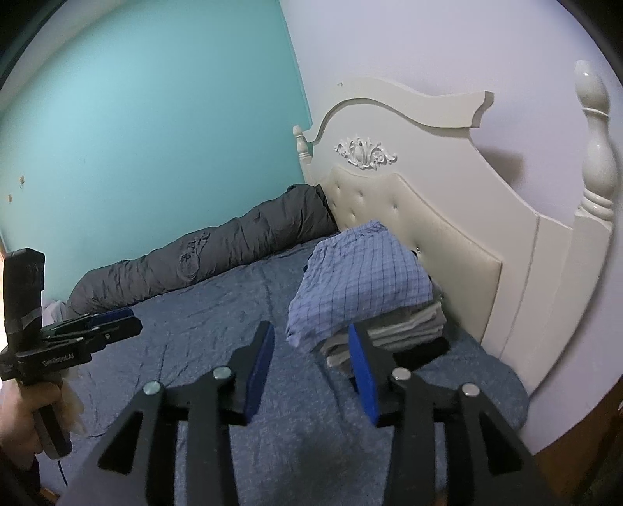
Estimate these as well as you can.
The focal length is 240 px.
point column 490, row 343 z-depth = 0.428 m
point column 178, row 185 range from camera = 1.226 m
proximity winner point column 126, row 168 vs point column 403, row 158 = Point column 403, row 158
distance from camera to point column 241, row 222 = 1.194 m
